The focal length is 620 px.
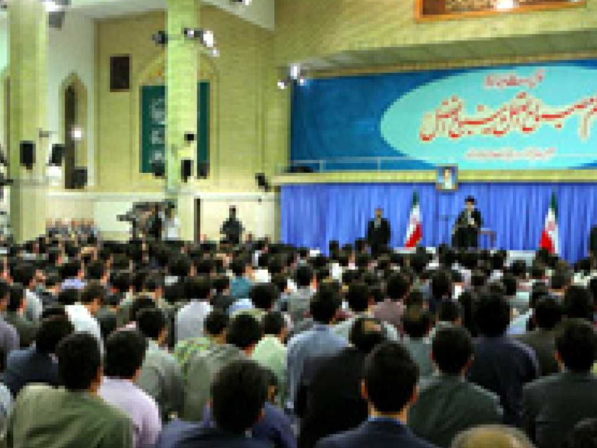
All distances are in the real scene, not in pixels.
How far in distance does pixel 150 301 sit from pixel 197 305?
0.30 m

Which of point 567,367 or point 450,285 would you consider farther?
point 450,285

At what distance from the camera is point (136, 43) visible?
1706 centimetres

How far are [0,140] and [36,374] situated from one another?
14.0m

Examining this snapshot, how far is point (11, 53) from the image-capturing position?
10566mm

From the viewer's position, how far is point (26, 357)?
2685 millimetres

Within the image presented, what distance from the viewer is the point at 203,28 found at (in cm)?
1630

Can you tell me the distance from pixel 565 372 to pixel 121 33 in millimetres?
17155

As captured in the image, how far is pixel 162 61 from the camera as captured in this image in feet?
54.8

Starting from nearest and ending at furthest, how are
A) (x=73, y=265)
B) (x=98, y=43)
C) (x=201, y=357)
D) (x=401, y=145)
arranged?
(x=201, y=357) < (x=73, y=265) < (x=401, y=145) < (x=98, y=43)

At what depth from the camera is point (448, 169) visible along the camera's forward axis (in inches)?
491

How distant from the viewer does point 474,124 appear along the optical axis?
13774mm

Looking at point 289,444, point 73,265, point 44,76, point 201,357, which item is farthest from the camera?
point 44,76

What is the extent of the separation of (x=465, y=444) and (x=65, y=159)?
1716cm

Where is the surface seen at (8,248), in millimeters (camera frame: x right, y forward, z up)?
(-3279, 7061, -275)

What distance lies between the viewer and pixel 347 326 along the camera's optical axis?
3444 millimetres

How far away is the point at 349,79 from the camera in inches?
596

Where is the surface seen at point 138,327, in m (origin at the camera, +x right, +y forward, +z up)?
(-0.79, 3.06, -0.51)

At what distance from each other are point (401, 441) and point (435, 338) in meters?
0.73

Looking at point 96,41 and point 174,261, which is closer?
point 174,261

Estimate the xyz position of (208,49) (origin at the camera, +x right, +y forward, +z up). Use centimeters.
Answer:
(-197, 1358, 383)

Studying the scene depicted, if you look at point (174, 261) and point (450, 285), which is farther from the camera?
point (174, 261)

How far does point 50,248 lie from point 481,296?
18.5 feet
